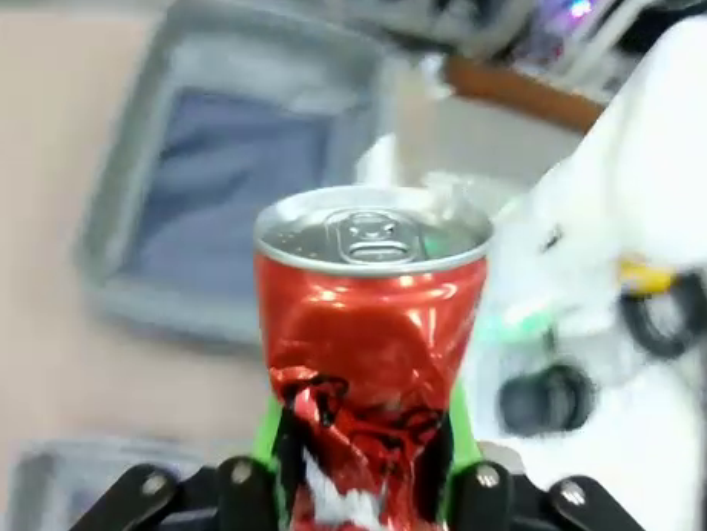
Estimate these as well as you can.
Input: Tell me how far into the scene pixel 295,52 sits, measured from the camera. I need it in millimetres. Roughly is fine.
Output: about 516 mm
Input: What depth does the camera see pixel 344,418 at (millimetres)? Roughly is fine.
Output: about 125 mm
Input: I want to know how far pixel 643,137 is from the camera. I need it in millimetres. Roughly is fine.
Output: about 390 mm
